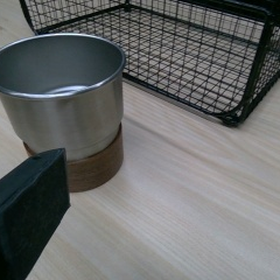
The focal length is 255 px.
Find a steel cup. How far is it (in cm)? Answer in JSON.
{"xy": [57, 105], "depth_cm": 12.6}
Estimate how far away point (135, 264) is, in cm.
14.7
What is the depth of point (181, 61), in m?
0.332
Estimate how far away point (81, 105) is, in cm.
13.0
